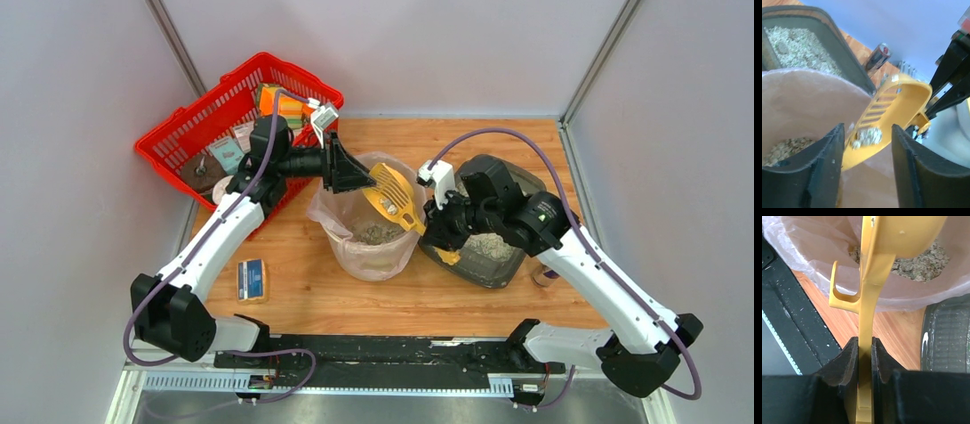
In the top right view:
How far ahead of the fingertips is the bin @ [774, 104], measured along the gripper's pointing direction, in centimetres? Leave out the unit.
8.3
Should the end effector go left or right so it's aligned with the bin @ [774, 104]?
left
